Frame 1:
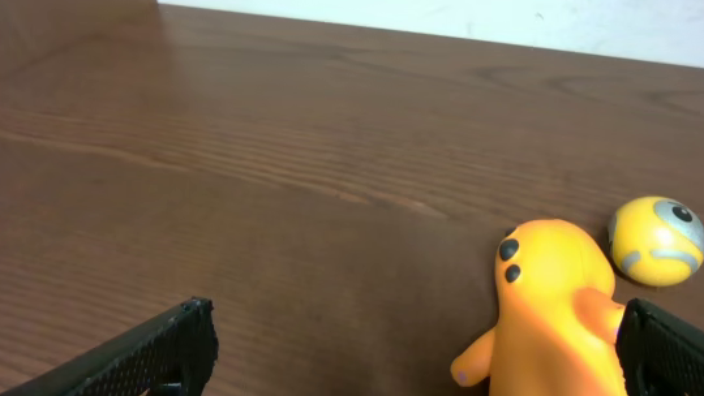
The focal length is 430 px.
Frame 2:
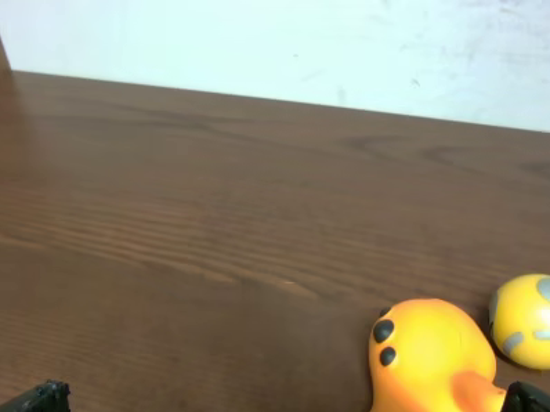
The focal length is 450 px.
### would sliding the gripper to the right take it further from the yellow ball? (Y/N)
N

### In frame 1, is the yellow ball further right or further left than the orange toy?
right

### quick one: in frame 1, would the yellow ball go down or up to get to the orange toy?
down

